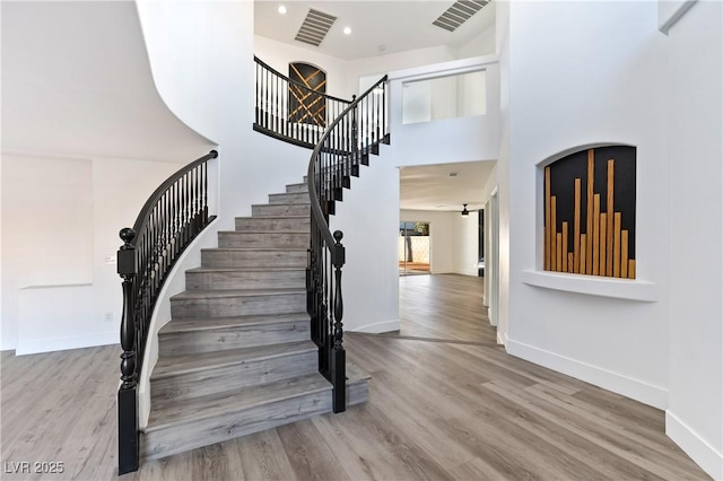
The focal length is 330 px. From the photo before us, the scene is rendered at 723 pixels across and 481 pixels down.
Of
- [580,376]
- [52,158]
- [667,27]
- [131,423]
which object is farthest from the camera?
[52,158]

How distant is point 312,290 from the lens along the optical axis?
294 centimetres

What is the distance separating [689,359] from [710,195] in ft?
3.09

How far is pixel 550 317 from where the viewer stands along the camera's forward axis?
329cm

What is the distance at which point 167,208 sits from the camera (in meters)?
3.02

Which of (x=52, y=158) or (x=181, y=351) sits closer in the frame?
(x=181, y=351)

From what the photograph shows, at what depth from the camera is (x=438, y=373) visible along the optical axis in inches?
124

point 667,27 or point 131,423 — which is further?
point 667,27

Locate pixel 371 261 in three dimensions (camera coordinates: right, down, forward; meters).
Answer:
(0.13, 0.29, 4.63)

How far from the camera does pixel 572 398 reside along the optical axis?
2.65 m

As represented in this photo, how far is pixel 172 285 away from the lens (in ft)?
9.52

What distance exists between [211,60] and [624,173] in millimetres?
4421

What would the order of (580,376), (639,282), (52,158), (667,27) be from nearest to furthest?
(667,27) < (639,282) < (580,376) < (52,158)

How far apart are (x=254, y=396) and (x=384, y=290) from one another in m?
2.74

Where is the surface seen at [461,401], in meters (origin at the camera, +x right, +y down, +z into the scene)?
(0.78, 1.25, 2.59)

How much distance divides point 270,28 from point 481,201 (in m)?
6.60

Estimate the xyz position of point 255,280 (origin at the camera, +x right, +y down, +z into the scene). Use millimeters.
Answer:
(-1036, 393, 3266)

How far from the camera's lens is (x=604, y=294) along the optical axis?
270 cm

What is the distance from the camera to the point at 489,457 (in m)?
1.91

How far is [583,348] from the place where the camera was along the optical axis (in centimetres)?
300

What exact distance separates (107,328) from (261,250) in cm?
258

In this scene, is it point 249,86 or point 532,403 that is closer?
point 532,403

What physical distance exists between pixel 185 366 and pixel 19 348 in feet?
10.8
